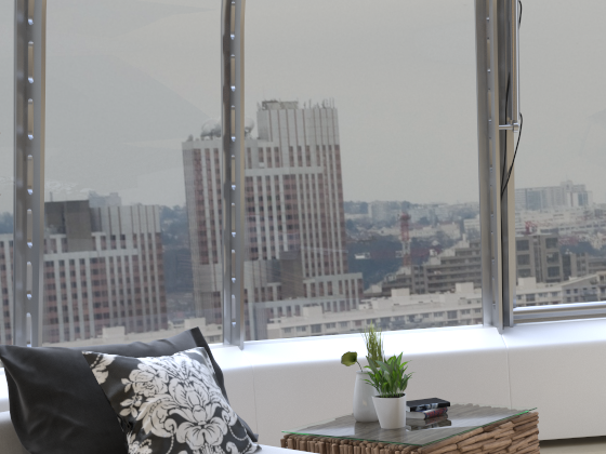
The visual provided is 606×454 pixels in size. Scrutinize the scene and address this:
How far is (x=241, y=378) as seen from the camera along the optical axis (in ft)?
18.8

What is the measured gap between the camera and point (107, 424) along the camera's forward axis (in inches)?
153

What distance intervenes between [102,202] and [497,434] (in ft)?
8.68

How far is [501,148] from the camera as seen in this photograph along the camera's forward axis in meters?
5.88

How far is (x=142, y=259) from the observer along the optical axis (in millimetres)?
5867

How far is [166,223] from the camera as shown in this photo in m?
5.88

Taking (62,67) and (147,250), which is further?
(147,250)

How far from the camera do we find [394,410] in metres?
4.47

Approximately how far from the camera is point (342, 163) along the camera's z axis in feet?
19.6

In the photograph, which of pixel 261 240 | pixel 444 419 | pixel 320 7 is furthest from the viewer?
pixel 261 240

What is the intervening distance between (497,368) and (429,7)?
86.6 inches

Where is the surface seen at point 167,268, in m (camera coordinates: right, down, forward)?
(-0.83, 0.26, 5.96)

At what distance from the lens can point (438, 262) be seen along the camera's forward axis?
6.13 meters

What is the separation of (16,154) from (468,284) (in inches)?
112

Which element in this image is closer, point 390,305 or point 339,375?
point 339,375

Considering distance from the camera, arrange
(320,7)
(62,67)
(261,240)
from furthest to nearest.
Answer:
(261,240), (320,7), (62,67)

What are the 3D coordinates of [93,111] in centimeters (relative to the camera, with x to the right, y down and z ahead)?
(-116, -64, 551)

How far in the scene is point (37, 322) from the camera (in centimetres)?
535

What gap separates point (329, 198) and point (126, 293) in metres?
1.37

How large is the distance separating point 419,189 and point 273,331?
1330 millimetres

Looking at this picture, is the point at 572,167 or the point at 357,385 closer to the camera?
the point at 357,385

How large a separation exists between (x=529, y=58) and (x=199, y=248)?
2.33 metres

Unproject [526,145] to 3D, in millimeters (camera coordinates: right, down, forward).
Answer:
(1391, -510, 5919)
